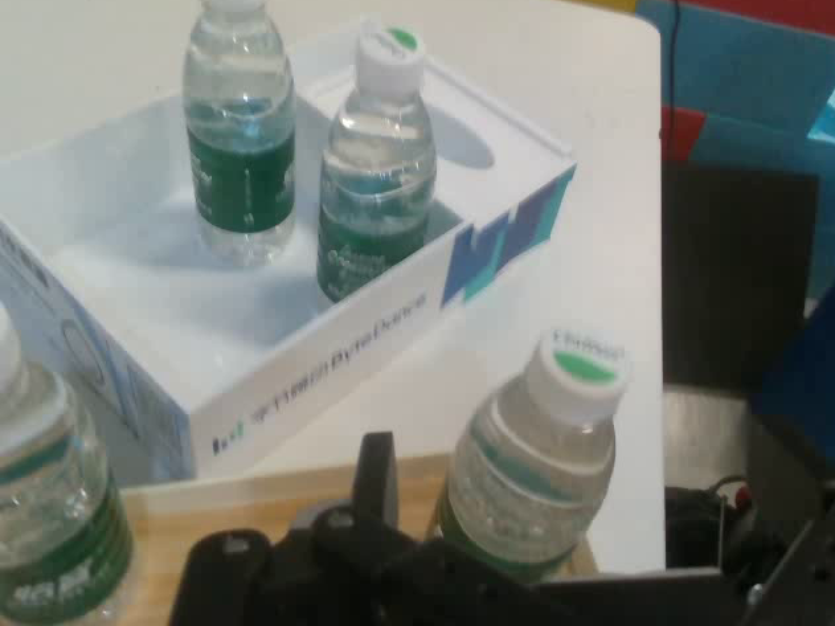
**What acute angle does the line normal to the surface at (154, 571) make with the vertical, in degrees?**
roughly 1°

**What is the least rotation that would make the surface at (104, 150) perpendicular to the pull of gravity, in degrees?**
roughly 87°

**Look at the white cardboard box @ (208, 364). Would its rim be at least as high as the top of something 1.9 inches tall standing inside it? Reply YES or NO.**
YES

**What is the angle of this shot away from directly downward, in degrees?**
roughly 41°

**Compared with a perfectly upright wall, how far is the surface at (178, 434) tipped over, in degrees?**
roughly 1°

